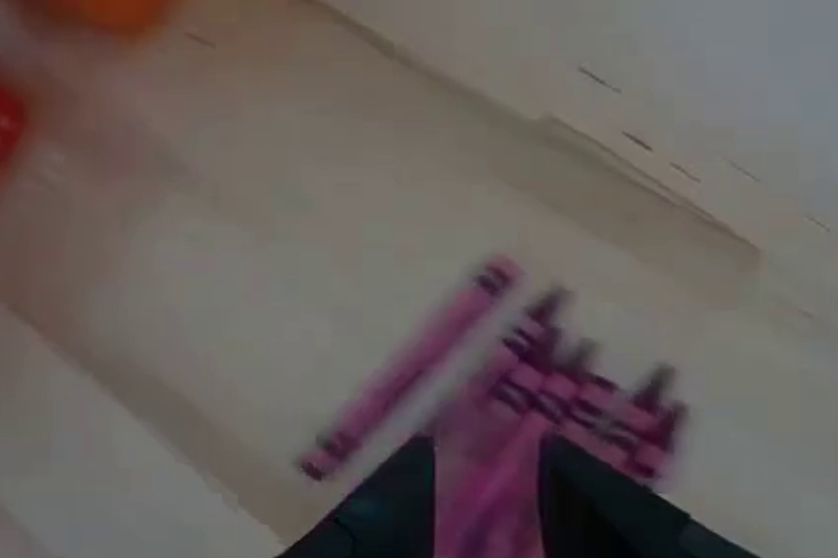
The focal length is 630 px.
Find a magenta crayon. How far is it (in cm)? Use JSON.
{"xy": [453, 322], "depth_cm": 17.5}
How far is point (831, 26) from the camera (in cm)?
17.3
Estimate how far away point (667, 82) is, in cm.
17.8
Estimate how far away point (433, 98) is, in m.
0.190
